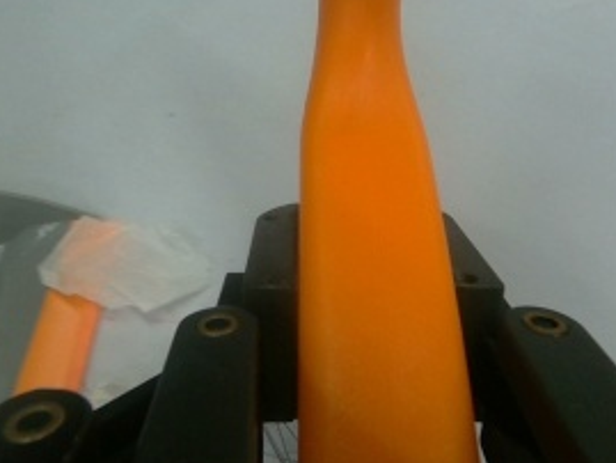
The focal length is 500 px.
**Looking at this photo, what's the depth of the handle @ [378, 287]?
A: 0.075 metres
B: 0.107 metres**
A

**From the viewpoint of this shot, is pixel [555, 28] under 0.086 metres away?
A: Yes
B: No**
B

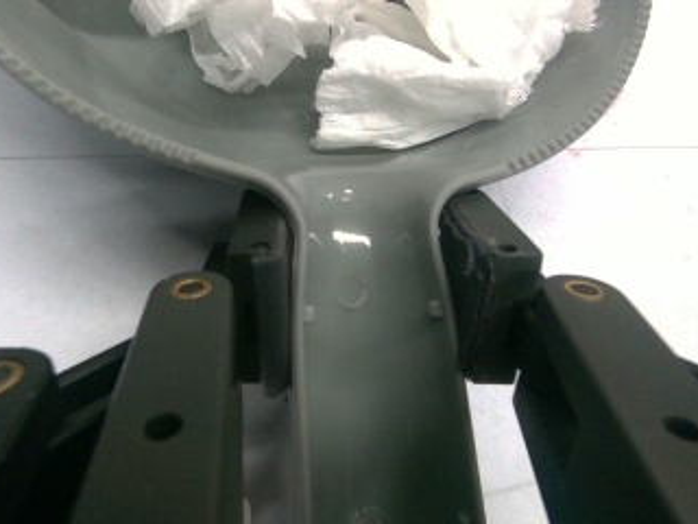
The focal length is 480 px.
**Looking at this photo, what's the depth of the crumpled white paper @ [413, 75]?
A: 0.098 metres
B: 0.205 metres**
A

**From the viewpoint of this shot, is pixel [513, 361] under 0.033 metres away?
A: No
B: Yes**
A

